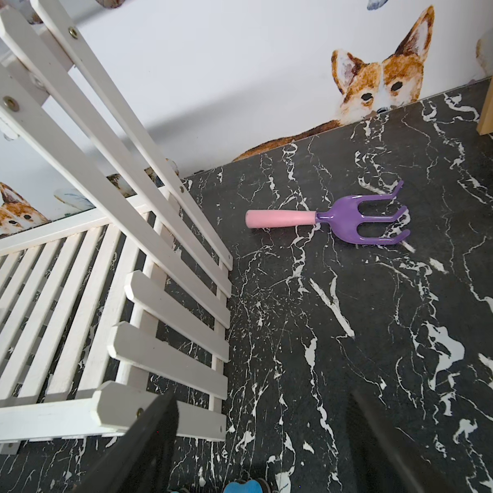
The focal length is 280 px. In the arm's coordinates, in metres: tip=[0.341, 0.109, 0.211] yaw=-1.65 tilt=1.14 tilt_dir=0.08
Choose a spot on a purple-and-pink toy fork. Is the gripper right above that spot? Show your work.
Purple-and-pink toy fork: at (344, 218)
Spot straight below the gripper: (337, 450)
Offset right in the picture ≈ 0.046 m
Offset up in the picture ≈ 0.229 m
Picture right, in the arm's axes = (cos(yaw), sin(yaw)) = (cos(-1.65), sin(-1.65)) = (-0.079, -0.997)
Picture up, in the arm's axes = (-sin(yaw), cos(yaw)) = (0.997, -0.079)
Move = offset right × picture right + offset up × picture up = 0.046 × (-0.079, -0.997) + 0.229 × (0.997, -0.079) = (0.225, -0.064) m
Target = tip + move = (0.341, 0.109) + (0.225, -0.064) = (0.566, 0.045) m
Length of the move = √(0.225² + (-0.064)²) = 0.234 m
Lined up (within 0.02 m)? 0.234 ≥ 0.02, so no
